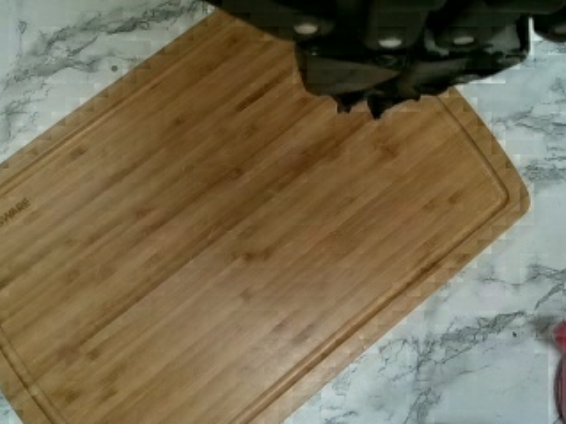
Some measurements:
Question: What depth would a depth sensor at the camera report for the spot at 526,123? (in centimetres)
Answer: about 47.4 cm

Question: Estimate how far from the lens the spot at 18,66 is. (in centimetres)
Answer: about 46.0 cm

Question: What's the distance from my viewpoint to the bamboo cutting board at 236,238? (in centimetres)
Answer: about 43.2 cm

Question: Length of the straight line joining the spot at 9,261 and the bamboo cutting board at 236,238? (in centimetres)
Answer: about 18.0 cm

